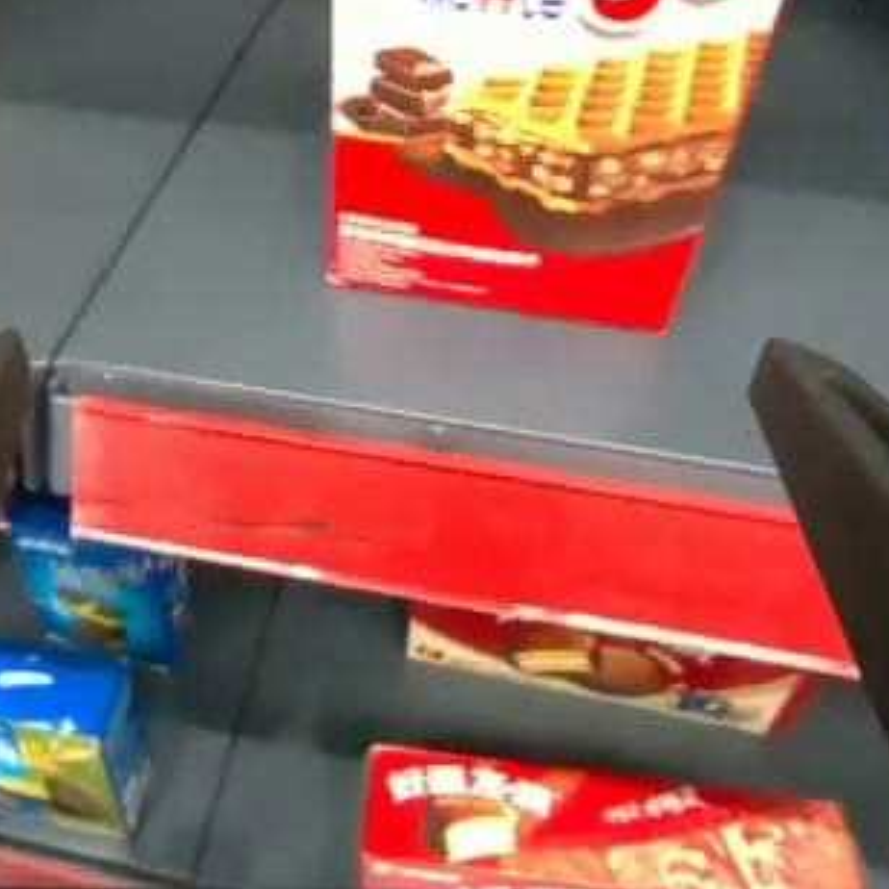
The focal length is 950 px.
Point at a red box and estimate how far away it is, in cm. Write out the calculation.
Pixel: (610, 815)
Edge pixels: (364, 817), (851, 835)
Size in pixels = sqrt((851 - 364)**2 + (835 - 817)**2) = 487 px
Physical size ~ 26.1 cm
Depth = focal length * physical size / size in pixels = 950 * 26.1 / 487 = 50.9 cm
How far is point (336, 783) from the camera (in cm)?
64.6
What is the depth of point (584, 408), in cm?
26.2
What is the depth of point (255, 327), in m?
0.291
